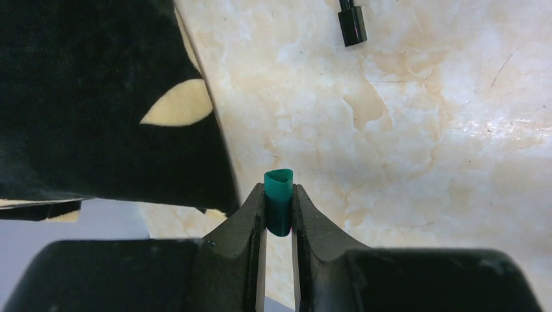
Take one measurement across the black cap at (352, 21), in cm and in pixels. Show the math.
Physical size ≈ 1.5 cm
Opposite edges: (340, 24), (362, 19)
Apparent size = sqrt((362 - 340)^2 + (24 - 19)^2) = 23 px
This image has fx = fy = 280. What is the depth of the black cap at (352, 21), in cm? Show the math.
Distance = focal length * physical size / apparent size = 280 * 1.5 / 23 = 18.3 cm
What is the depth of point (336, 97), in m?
0.23
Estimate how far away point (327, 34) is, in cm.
20.6
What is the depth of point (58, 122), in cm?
22.2
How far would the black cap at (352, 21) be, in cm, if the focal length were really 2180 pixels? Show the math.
Distance = focal length * physical size / apparent size = 2180 * 1.5 / 23 = 142.2 cm
